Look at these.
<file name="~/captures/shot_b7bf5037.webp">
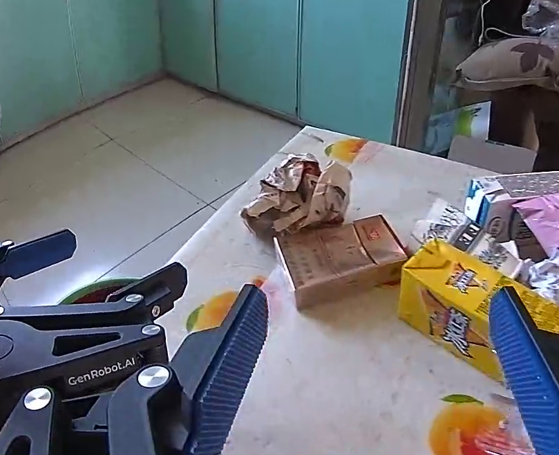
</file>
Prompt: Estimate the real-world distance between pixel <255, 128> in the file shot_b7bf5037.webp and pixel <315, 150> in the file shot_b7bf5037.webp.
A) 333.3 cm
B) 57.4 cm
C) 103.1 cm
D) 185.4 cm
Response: C) 103.1 cm

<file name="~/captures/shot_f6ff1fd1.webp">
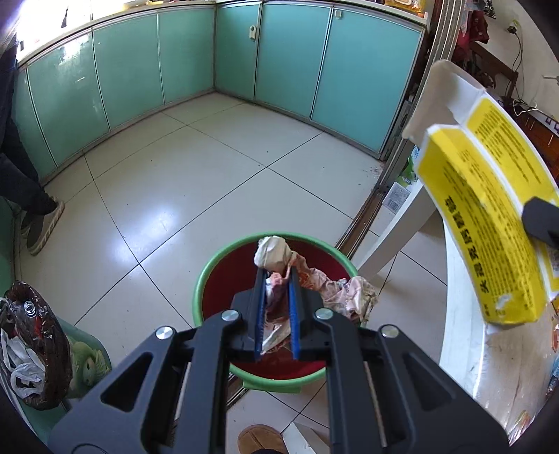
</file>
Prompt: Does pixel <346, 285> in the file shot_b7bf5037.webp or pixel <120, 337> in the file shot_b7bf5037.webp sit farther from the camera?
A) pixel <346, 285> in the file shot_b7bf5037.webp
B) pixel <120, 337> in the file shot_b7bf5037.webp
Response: A) pixel <346, 285> in the file shot_b7bf5037.webp

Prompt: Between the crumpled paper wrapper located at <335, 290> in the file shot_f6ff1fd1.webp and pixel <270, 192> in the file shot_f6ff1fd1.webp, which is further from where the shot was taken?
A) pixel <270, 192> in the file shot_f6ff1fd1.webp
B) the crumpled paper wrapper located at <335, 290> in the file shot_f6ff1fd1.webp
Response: A) pixel <270, 192> in the file shot_f6ff1fd1.webp

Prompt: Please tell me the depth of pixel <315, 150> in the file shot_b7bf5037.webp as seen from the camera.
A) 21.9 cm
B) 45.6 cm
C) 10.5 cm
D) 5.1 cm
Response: B) 45.6 cm

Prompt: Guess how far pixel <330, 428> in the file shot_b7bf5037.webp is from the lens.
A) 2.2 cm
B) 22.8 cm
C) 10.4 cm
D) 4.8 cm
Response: B) 22.8 cm

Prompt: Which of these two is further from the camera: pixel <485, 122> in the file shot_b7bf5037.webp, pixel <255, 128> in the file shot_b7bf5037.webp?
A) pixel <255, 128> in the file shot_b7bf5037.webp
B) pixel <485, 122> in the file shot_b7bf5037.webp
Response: A) pixel <255, 128> in the file shot_b7bf5037.webp

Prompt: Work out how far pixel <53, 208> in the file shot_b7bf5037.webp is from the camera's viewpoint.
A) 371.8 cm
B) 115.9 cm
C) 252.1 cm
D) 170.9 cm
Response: B) 115.9 cm

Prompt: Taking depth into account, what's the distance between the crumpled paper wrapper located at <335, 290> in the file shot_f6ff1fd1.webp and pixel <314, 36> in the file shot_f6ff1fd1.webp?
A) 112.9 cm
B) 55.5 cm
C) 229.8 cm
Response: A) 112.9 cm

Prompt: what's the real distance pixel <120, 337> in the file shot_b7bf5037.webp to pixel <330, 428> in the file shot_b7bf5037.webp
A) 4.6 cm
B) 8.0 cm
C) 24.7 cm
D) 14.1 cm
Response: D) 14.1 cm

